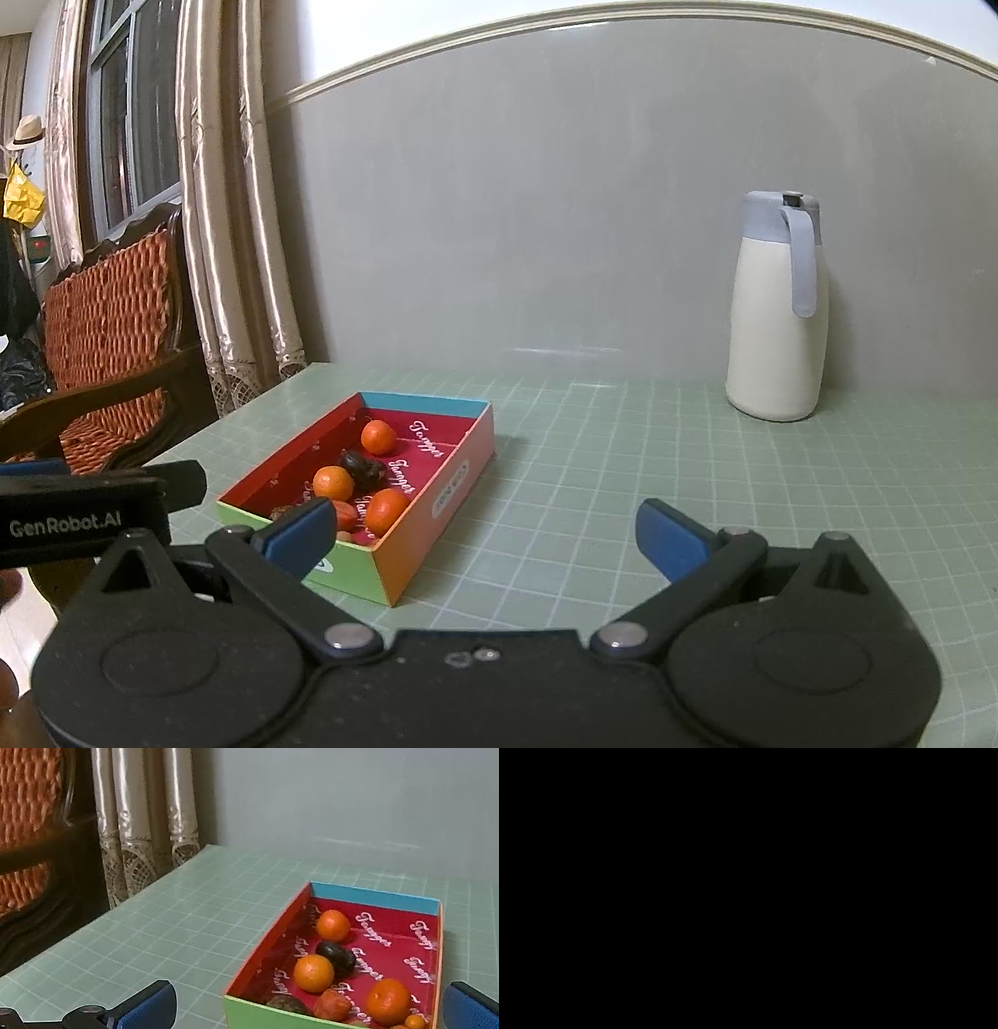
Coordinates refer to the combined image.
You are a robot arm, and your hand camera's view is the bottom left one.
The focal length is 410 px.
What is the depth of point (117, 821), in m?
0.734
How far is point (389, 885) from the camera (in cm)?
63.3
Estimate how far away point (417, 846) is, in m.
0.709
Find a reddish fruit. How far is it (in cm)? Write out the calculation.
Location: (332, 1005)
Edges: (316, 1000), (348, 1014)
Size in the image = sqrt((348 - 316)^2 + (1014 - 1000)^2) = 35 px
True size ≈ 3.2 cm
Depth = focal length * true size / size in the image = 410 * 3.2 / 35 = 37.5 cm
